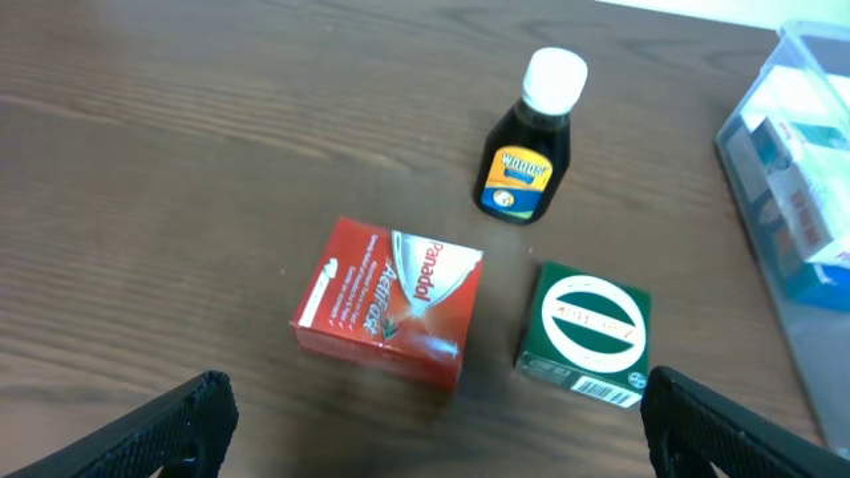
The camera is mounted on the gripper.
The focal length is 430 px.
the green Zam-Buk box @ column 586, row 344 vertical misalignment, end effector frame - Down by 7.5 centimeters
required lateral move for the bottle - Right
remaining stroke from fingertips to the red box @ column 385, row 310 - 10.9 centimeters
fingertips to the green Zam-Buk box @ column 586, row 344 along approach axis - 10.6 centimeters
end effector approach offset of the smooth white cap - 16.4 centimeters
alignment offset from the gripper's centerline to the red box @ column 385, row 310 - Left by 2.1 centimeters; down by 5.6 centimeters
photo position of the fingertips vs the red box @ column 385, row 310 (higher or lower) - Lower
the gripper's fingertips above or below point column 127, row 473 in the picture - Above
